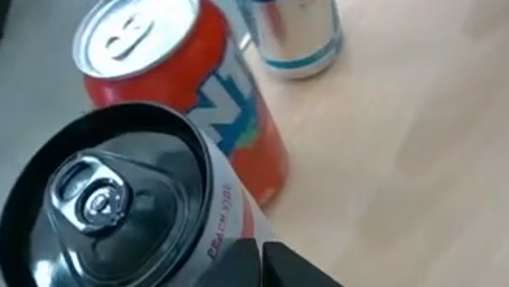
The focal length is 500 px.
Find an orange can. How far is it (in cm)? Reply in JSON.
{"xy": [155, 53], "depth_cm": 18.3}
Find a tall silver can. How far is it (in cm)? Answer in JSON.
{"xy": [128, 208], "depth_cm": 10.9}
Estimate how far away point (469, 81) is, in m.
0.27
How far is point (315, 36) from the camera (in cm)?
28.2
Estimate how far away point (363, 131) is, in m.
0.28
